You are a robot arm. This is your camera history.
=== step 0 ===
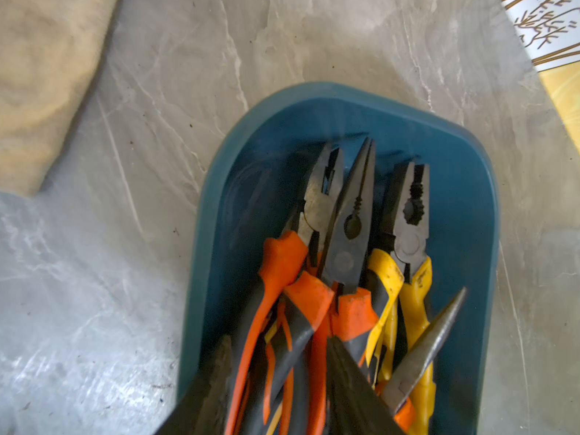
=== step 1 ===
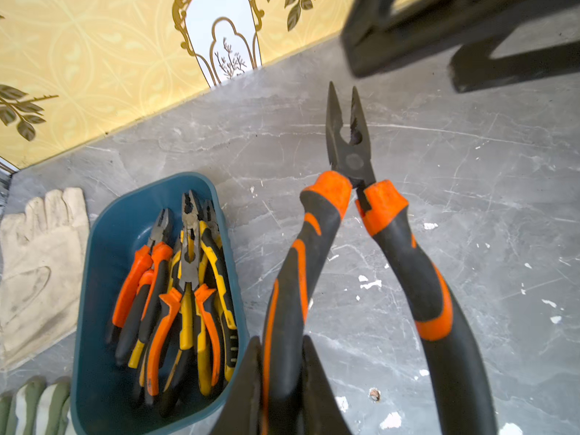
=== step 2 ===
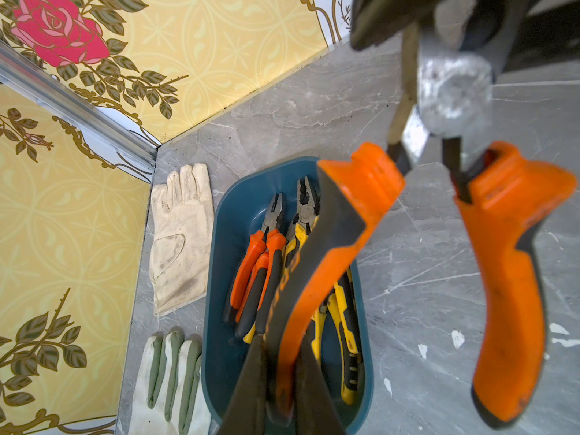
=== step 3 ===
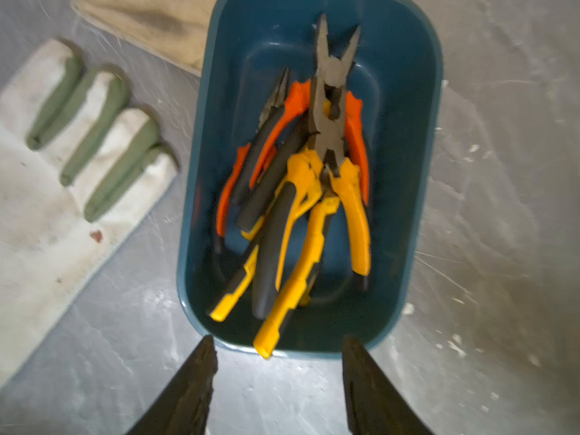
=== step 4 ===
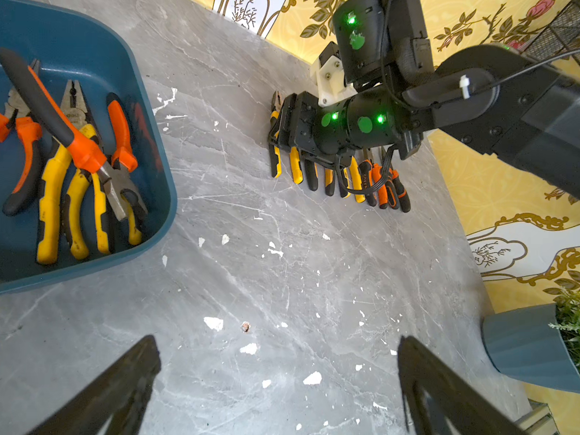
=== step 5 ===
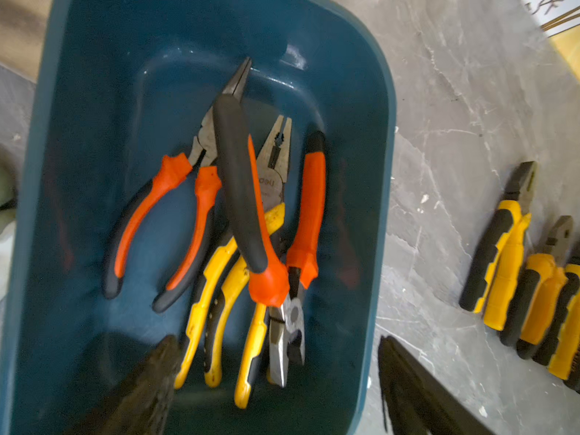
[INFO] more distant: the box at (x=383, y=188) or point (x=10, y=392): The box at (x=383, y=188).
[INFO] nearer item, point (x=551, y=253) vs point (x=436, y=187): Point (x=436, y=187).
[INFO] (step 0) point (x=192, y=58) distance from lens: 12.4 cm.
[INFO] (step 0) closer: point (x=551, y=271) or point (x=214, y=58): Point (x=214, y=58).
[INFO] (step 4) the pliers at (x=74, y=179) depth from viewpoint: 22.0 cm.
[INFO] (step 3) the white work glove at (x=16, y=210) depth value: 18.5 cm.
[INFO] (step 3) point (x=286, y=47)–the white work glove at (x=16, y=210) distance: 26.0 cm.
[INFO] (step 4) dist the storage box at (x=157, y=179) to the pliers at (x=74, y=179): 7.6 cm.
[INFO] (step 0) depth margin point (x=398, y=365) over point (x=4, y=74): 4.8 cm.
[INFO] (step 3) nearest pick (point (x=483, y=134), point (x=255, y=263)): Point (x=255, y=263).
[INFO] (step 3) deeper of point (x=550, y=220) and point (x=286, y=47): Point (x=550, y=220).
